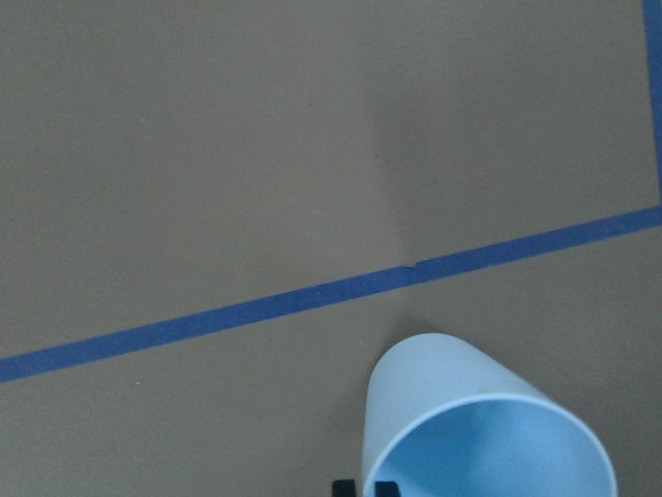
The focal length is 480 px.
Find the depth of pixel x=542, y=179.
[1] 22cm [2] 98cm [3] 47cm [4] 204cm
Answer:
1
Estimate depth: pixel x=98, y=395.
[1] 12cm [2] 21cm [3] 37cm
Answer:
2
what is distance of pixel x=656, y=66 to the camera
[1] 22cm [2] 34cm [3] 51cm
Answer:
1
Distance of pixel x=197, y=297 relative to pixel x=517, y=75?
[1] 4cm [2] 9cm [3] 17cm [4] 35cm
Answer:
3
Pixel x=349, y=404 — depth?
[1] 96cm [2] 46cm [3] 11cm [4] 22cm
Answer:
4
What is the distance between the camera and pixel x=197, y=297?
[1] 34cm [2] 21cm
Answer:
2
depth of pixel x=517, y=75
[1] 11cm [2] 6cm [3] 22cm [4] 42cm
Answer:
3
